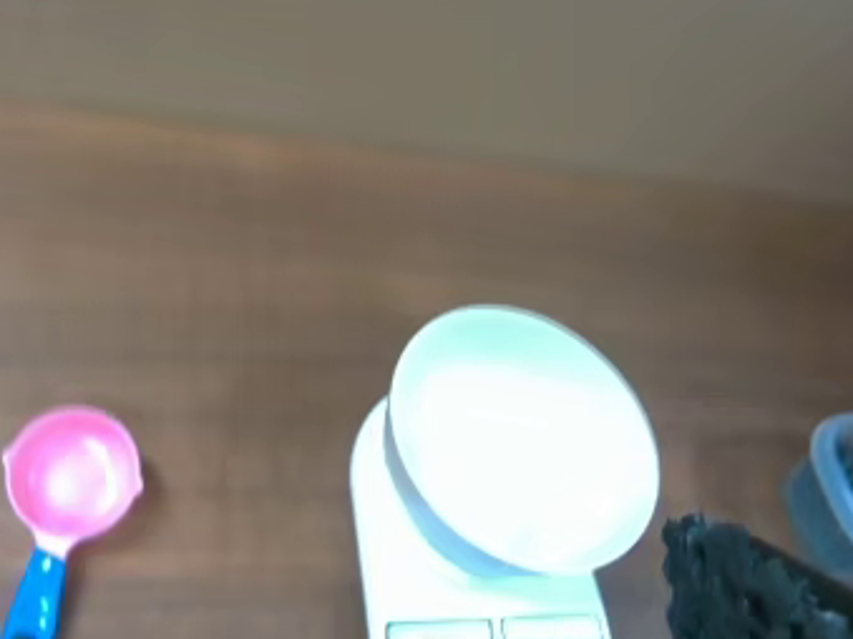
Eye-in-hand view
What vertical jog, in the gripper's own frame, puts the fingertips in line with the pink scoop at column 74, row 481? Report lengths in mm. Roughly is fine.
265 mm down
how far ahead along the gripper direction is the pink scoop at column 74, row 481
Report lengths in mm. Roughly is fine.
318 mm
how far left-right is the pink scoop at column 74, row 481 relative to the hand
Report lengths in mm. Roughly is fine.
143 mm to the left
